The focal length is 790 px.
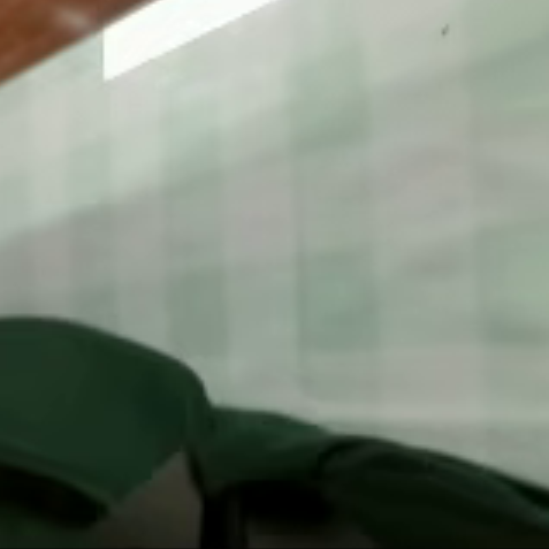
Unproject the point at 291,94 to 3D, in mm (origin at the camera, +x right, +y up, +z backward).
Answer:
(6, 69, -310)

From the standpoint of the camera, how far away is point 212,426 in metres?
0.319

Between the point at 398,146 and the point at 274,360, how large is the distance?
0.303 ft

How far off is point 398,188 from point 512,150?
4.0 centimetres

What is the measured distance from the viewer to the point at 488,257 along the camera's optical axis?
25.3 centimetres

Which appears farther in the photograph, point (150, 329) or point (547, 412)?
point (150, 329)

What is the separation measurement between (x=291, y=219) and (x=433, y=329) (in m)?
0.073

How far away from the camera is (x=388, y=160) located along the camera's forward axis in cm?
27.9

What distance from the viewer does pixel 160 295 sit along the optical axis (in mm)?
346

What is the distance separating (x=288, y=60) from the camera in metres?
0.311

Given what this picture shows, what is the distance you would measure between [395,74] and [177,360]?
0.485ft

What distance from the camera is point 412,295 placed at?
0.881 ft

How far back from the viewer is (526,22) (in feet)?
0.833

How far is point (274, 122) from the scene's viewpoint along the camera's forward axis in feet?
1.030

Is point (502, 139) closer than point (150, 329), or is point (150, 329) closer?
point (502, 139)

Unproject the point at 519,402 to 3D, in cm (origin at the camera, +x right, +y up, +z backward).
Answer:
(7.3, -3.9, -24.4)

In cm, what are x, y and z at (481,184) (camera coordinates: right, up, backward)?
(6.4, 2.8, -25.5)

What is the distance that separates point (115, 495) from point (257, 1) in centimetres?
20.5

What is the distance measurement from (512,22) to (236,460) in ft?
0.549

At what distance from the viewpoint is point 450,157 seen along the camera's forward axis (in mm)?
263
